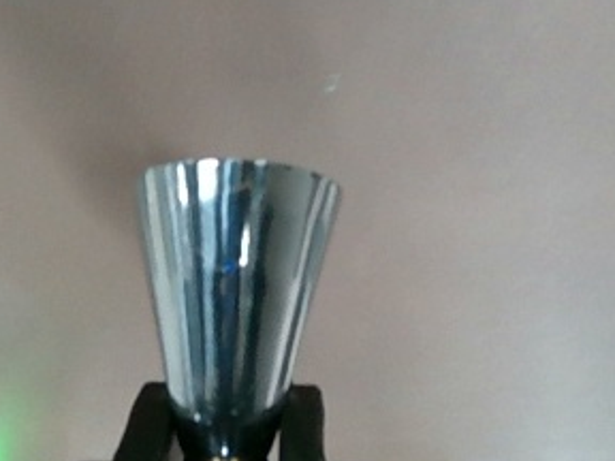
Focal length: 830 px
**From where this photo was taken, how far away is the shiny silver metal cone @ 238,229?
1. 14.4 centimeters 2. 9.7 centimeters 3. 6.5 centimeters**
1

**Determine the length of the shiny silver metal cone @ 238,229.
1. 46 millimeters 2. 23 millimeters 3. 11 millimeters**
1

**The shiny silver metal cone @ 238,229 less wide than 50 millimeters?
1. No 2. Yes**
2

